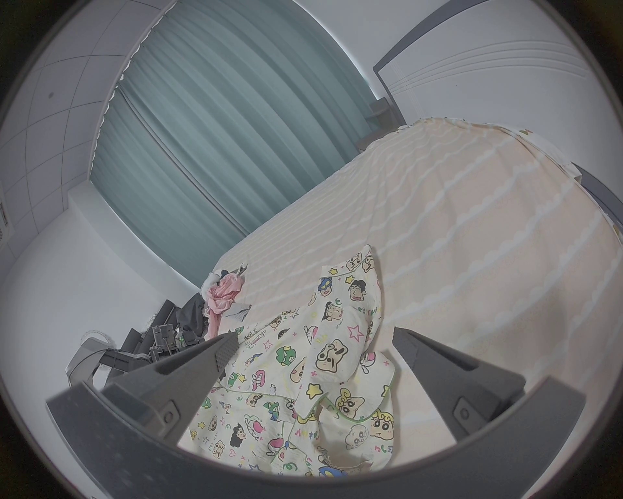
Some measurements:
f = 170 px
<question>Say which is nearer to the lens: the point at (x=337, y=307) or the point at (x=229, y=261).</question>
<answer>point at (x=337, y=307)</answer>
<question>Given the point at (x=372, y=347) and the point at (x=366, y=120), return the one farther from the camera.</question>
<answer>point at (x=366, y=120)</answer>
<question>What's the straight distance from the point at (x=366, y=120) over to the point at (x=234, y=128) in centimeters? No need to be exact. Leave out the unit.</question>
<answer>111</answer>
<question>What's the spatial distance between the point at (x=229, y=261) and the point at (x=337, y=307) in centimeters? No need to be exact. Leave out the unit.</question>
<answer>117</answer>
